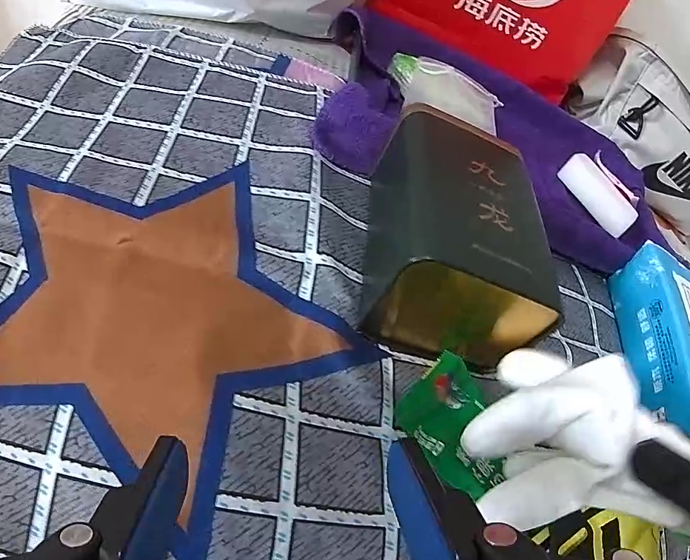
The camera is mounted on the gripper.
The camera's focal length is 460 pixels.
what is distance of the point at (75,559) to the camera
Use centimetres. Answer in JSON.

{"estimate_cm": 5.6}

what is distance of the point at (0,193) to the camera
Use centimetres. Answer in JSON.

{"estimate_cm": 17.0}

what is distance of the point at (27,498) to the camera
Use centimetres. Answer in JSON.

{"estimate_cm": 11.3}

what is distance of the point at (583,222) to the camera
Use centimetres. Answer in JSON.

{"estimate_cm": 29.3}

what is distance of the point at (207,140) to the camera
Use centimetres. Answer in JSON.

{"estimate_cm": 24.7}

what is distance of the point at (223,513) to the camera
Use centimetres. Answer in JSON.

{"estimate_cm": 13.8}

